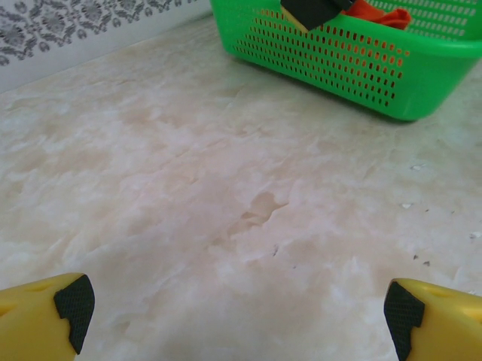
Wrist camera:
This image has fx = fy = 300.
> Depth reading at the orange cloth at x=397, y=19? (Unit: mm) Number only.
269
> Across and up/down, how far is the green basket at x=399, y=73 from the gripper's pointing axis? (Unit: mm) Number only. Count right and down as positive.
[150, -44]
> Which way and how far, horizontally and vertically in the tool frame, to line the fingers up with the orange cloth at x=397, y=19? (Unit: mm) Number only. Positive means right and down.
[146, -89]
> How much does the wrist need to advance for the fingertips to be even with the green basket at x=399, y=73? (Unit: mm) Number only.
223
